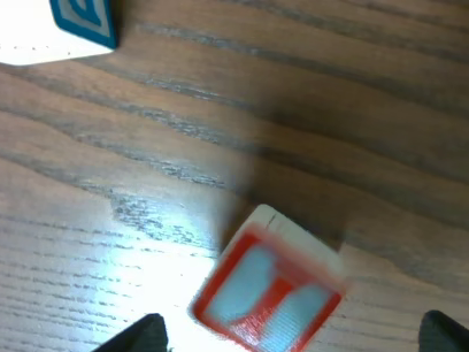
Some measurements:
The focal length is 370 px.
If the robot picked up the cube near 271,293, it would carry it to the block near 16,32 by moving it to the left in the frame.
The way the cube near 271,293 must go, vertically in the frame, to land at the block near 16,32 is up.
